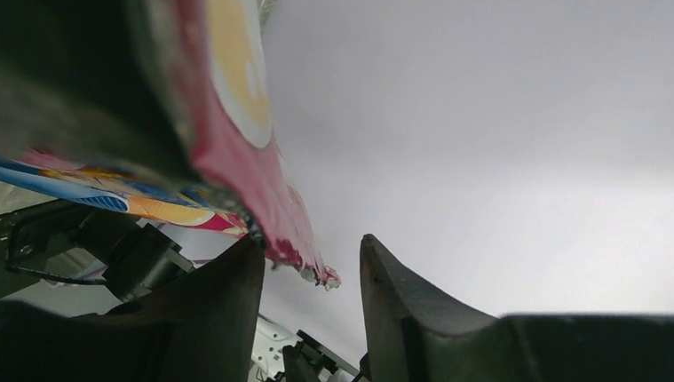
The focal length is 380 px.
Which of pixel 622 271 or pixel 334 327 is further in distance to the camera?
pixel 334 327

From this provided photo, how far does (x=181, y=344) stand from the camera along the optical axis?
0.195 ft

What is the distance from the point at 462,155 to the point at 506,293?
0.844ft

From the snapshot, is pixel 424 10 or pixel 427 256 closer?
pixel 424 10

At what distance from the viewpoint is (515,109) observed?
0.592 m

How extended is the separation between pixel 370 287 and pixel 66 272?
1.775 feet

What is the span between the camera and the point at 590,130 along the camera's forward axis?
573 millimetres

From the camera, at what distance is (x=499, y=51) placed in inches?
22.73

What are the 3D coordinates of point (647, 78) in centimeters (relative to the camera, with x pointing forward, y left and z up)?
(53.9, -43.3, 15.6)

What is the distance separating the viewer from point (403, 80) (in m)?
0.622

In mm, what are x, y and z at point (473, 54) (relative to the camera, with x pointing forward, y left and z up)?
(587, -208, 207)

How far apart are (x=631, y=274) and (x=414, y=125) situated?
0.417m

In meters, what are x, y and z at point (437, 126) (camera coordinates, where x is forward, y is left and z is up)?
(0.627, -0.163, 0.104)

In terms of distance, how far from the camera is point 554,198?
61.0 centimetres

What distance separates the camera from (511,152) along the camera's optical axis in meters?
0.608

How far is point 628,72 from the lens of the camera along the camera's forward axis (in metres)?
0.543

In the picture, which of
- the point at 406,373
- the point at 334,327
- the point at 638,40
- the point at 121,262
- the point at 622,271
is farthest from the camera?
the point at 334,327

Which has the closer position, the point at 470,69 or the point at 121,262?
the point at 121,262

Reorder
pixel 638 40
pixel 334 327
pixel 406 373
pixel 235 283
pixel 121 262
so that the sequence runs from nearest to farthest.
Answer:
pixel 406 373, pixel 235 283, pixel 121 262, pixel 638 40, pixel 334 327

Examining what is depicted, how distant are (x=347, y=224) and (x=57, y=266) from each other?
444mm

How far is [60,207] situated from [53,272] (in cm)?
9.6

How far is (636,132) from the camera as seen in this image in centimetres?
55.9

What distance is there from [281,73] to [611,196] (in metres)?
0.567
